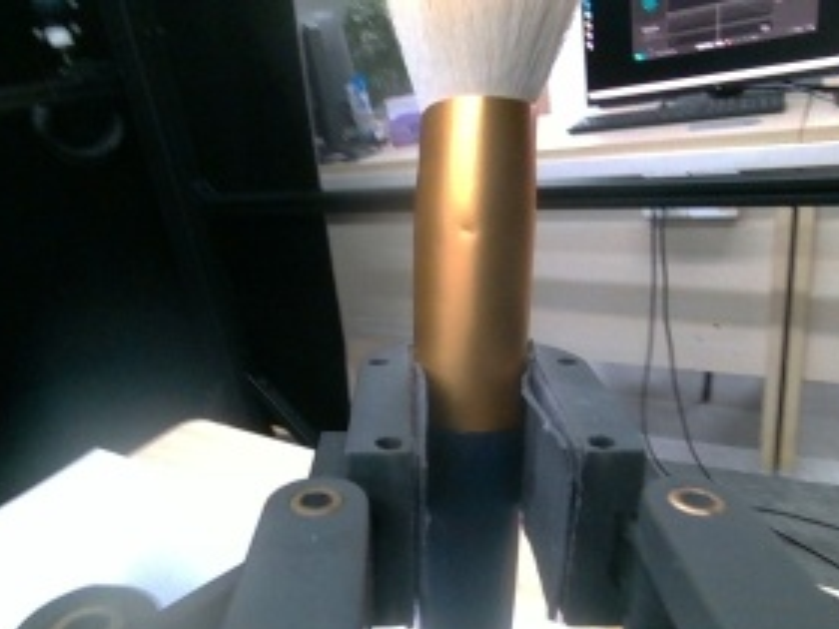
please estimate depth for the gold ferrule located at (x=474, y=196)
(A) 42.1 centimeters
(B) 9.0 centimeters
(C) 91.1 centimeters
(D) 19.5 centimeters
B
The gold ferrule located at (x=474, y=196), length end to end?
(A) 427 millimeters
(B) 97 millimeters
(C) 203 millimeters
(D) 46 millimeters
D
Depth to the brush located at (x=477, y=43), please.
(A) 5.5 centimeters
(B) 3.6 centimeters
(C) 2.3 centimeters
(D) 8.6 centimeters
D
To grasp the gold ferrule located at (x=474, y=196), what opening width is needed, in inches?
0.7 inches
